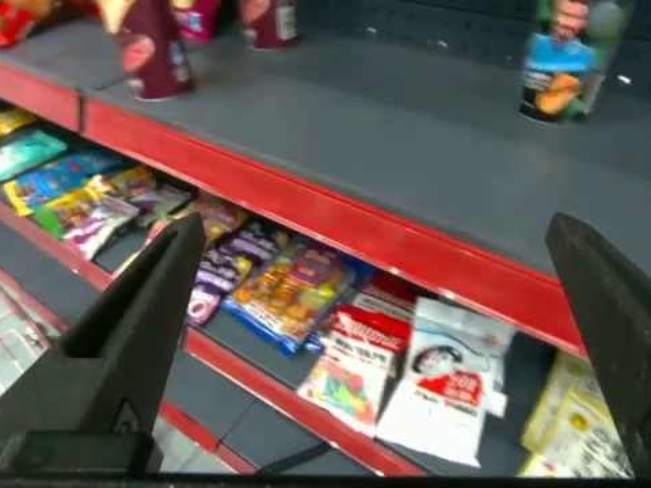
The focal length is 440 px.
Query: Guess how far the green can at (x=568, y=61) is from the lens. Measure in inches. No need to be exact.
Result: 14
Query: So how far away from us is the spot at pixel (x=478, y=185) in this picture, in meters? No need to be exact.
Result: 0.34
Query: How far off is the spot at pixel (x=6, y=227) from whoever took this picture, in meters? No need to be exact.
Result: 1.58
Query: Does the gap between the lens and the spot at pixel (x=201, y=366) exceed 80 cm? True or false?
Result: True
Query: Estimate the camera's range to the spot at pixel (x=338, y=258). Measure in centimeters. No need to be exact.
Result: 81
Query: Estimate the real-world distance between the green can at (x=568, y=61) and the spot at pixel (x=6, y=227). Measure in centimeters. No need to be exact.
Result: 179
